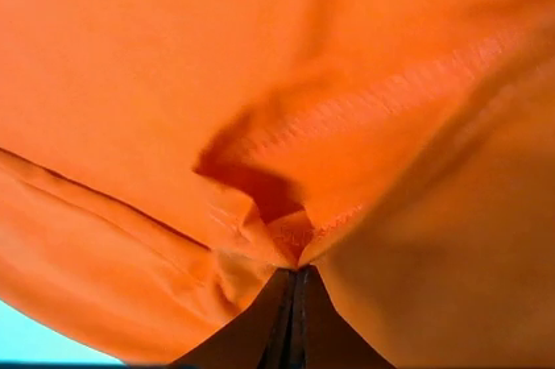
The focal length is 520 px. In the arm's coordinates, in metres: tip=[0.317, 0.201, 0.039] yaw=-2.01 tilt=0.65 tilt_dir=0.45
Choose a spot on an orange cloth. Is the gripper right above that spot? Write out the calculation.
Orange cloth: at (293, 239)
Spot straight below the gripper: (336, 241)
Offset right in the picture ≈ -0.018 m
Offset up in the picture ≈ -0.004 m
Picture right, in the arm's axes = (cos(yaw), sin(yaw)) = (cos(-2.01), sin(-2.01)) = (-0.425, -0.905)
Picture up, in the arm's axes = (-sin(yaw), cos(yaw)) = (0.905, -0.425)
Move = offset right × picture right + offset up × picture up = -0.018 × (-0.425, -0.905) + (-0.004) × (0.905, -0.425) = (0.004, 0.018) m
Target = tip + move = (0.317, 0.201) + (0.004, 0.018) = (0.321, 0.219) m
Length of the move = √(0.004² + 0.018²) = 0.018 m
Lined up (within 0.02 m)? 0.018 < 0.02, so yes
